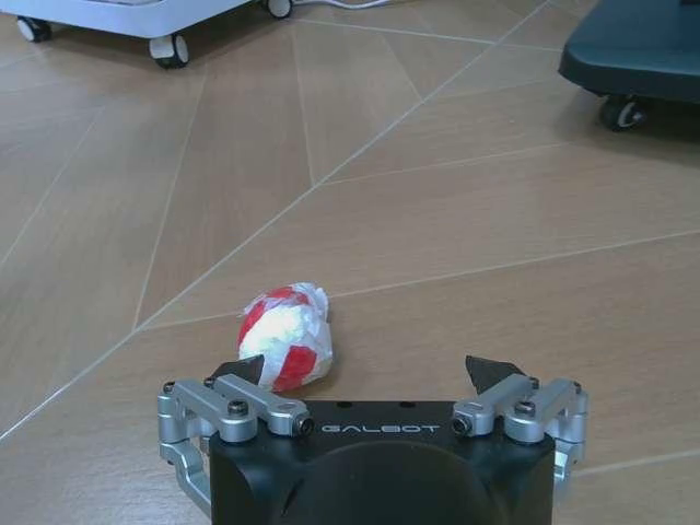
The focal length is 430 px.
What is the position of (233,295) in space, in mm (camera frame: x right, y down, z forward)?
(-83, 22, 320)

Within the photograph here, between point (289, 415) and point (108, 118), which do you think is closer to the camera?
point (289, 415)

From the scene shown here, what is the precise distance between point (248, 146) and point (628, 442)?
428mm

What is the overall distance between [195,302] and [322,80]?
394 millimetres

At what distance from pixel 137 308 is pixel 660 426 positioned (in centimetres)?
33.9

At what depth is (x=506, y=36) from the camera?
0.621 metres

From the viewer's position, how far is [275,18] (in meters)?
0.824

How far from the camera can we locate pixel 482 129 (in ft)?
1.455

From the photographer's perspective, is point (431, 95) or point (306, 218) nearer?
point (306, 218)

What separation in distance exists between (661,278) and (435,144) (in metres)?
0.232

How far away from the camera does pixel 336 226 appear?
36.1 centimetres

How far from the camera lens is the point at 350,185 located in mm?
402

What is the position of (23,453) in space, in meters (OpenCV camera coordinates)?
(-0.189, 0.110, 0.250)

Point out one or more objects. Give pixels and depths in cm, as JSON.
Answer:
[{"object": "crumpled red-and-white wrapper", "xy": [286, 334], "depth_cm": 22.9}]

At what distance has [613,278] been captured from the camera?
288mm

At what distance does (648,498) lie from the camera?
19.7 centimetres

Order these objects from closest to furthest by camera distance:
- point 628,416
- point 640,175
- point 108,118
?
point 628,416 < point 640,175 < point 108,118

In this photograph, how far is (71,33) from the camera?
0.915 metres
